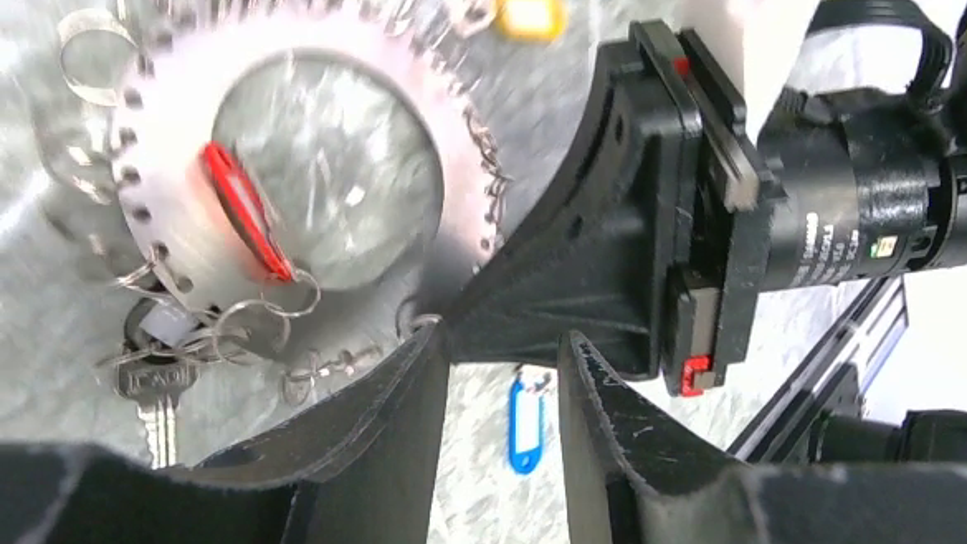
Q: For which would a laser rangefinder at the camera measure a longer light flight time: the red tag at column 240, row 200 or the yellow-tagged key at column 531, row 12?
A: the yellow-tagged key
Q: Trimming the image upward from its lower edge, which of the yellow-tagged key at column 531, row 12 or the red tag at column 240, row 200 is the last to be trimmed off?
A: the yellow-tagged key
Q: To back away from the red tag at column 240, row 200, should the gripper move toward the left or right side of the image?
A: right
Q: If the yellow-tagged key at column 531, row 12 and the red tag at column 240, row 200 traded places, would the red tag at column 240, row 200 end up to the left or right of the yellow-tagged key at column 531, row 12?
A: right
